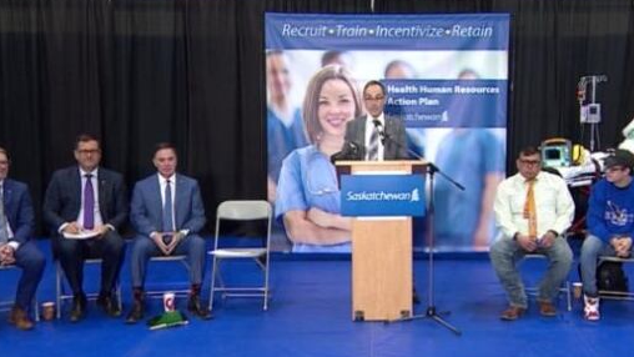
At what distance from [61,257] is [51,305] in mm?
338

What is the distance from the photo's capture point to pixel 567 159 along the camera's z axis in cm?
626

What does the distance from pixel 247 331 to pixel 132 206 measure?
1.35 metres

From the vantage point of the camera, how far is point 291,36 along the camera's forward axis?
20.2ft

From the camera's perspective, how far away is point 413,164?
163 inches

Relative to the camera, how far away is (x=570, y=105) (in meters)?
6.70

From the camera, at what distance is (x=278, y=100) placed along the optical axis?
623cm

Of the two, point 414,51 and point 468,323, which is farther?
point 414,51

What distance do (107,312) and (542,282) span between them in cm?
310

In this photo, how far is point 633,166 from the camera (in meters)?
4.30

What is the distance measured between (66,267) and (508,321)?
10.2ft

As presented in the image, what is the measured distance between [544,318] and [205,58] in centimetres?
461

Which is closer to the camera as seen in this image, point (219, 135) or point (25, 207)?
point (25, 207)

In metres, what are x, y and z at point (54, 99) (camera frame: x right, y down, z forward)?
(-2.85, -0.86, 7.29)

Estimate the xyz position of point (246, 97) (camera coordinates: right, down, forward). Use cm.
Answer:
(-77, -89, 714)

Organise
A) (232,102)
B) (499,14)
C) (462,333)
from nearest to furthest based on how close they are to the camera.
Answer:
(462,333) < (499,14) < (232,102)

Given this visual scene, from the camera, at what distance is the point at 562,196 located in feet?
14.5

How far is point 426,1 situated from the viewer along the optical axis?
673 centimetres

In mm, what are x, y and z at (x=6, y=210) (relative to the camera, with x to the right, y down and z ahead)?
(-2130, 222, 4641)

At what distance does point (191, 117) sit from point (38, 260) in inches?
119

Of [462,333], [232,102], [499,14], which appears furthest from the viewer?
[232,102]

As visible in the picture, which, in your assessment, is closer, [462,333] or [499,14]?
[462,333]

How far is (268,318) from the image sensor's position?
4494mm
